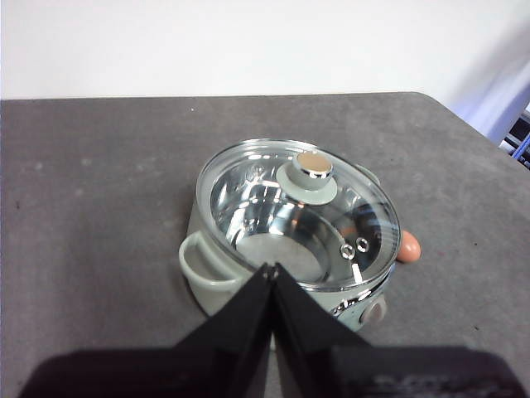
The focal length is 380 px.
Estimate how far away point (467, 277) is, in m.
0.602
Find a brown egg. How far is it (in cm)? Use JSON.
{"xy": [409, 253], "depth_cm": 57.4}
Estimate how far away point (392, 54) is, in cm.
102.7
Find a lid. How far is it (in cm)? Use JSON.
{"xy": [271, 209], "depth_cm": 52.8}
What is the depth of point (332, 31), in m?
0.890
